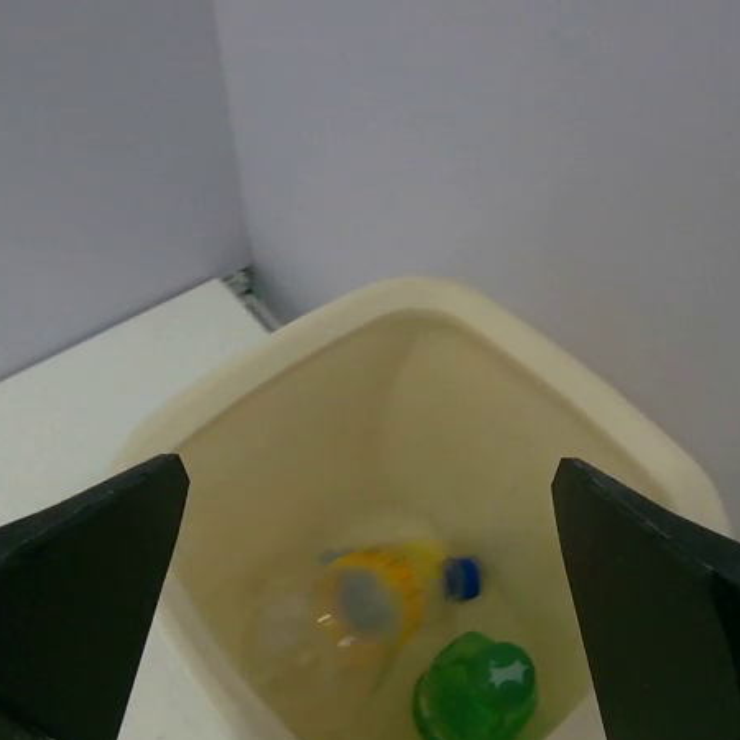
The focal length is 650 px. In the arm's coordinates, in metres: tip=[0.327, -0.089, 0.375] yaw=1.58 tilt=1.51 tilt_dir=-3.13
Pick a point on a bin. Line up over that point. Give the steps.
Bin: at (640, 428)
Spot straight below the gripper: (376, 729)
Gap right in the picture: about 0.115 m
Gap up in the picture: about 0.082 m
Picture right, in the arm's axes = (cos(yaw), sin(yaw)) = (cos(1.58), sin(1.58)) = (-0.009, 1.000)
Picture up, in the arm's axes = (-sin(yaw), cos(yaw)) = (-1.000, -0.009)
Move = gap right * picture right + gap up * picture up = 0.115 * (-0.009, 1.000) + 0.082 * (-1.000, -0.009) = (-0.083, 0.114) m
Goal = tip + move = (0.327, -0.089) + (-0.083, 0.114) = (0.244, 0.025) m
Length of the move = sqrt((-0.083)^2 + 0.114^2) = 0.141 m
Lined up already (within 0.02 m)? 0.141 >= 0.02, so no
